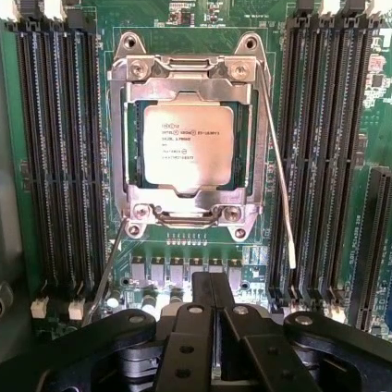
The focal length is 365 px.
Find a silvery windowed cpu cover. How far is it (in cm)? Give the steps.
Pixel: (188, 74)
Edges: (111, 153), (278, 148)
Apparent span = √((278 - 111)² + (153 - 148)²) = 167 px
True span ≈ 8.2 cm
Distance = focal length × true span / apparent span = 365 × 8.2 / 167 = 17.9 cm
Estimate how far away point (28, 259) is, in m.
0.202
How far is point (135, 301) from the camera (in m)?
0.207
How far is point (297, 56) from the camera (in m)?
0.162
